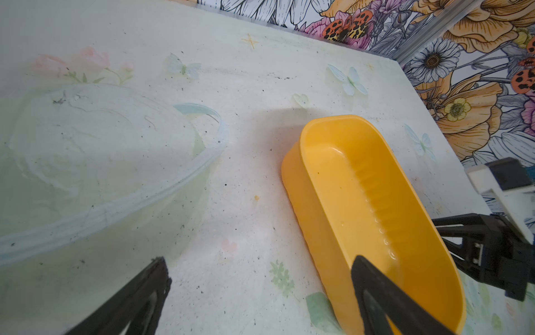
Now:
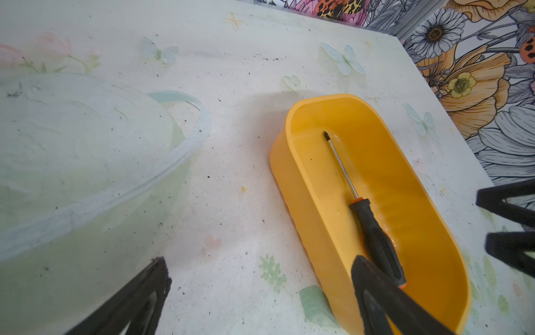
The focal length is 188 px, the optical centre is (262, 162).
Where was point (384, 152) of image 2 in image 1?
[386, 170]
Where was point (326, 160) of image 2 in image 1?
[331, 174]
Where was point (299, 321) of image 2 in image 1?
[305, 325]
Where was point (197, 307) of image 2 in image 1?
[214, 306]
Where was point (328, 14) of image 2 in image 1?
[334, 38]
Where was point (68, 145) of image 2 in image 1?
[104, 150]
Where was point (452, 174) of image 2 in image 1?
[448, 193]
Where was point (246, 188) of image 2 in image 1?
[259, 197]
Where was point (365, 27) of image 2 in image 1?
[368, 50]
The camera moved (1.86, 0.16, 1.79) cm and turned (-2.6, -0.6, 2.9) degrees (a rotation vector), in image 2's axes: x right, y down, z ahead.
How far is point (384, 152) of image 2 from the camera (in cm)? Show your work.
Match in image 1: (386, 170)
Lens distortion: small
Corrected for the turn = (386, 170) rotated by (2.6, 0.6, -2.9) degrees = (389, 155)
Parallax in x = 389 − 384 = 5 px, too small to triangulate
Estimated depth ≈ 25.9 cm
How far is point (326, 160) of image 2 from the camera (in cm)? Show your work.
Match in image 1: (331, 174)
Lens distortion: small
Corrected for the turn = (331, 174) rotated by (2.6, 0.6, -2.9) degrees = (333, 162)
Parallax in x = 333 − 326 = 7 px, too small to triangulate
Estimated depth ≈ 27.9 cm
